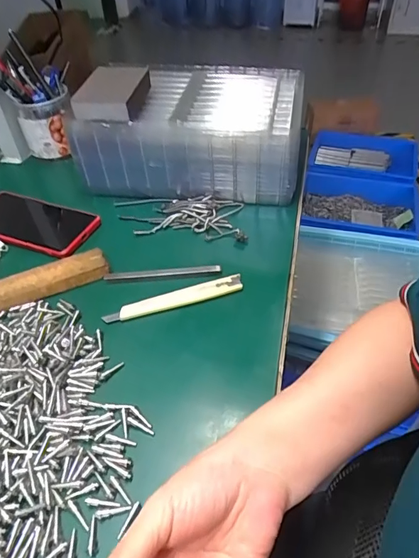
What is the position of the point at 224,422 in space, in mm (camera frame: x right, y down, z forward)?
(12, 113, 330)

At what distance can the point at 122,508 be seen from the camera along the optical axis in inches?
11.38

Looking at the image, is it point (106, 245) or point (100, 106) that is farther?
point (106, 245)

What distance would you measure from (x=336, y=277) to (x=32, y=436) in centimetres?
62.2

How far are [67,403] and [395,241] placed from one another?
0.729m

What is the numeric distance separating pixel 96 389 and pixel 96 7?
2.559 m

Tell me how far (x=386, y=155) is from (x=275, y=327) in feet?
5.244

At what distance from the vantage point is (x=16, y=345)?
374mm

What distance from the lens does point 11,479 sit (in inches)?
11.73

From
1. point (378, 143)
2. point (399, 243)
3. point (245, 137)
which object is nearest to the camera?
point (245, 137)

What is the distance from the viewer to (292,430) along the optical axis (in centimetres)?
27.4

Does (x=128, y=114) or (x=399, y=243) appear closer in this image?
(x=128, y=114)

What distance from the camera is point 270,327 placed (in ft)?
1.311

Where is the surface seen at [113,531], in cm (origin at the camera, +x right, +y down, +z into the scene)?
(-6.4, 16.8, 28.1)

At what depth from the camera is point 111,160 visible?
513 mm

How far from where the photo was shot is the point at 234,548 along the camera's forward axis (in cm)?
23.9

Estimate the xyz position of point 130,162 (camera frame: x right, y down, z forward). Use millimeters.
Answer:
(-96, -141, 510)

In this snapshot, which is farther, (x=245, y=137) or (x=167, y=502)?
(x=245, y=137)

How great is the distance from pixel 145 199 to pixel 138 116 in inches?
4.15

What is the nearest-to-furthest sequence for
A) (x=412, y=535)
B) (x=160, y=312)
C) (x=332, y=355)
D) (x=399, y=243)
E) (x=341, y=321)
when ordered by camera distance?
(x=412, y=535) → (x=332, y=355) → (x=160, y=312) → (x=341, y=321) → (x=399, y=243)

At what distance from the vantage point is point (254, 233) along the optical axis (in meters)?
0.536

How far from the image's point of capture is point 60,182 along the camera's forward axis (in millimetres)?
644

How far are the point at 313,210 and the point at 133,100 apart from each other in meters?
1.082
